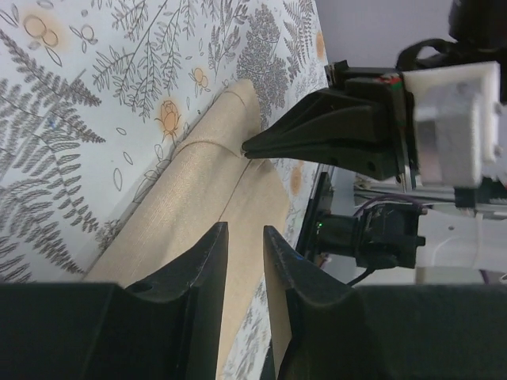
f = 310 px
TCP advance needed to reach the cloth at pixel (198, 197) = 53 millimeters.
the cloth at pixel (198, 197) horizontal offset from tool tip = Left 33 millimeters.
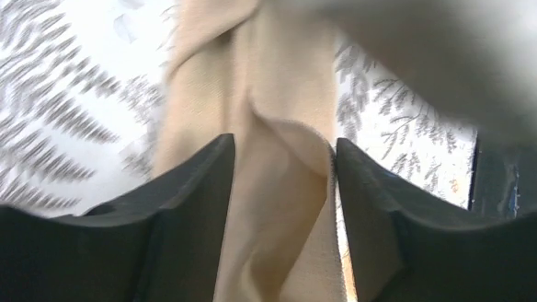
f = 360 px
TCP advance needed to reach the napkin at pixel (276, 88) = 45 millimeters.
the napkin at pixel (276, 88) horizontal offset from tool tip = Left 5 millimeters.
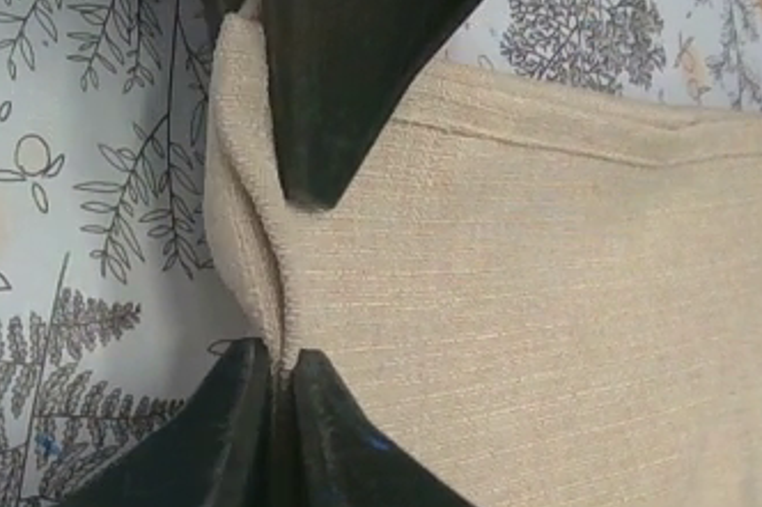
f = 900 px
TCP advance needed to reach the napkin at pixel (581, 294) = 54 millimeters.
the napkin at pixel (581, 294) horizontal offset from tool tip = Right 74 millimeters.
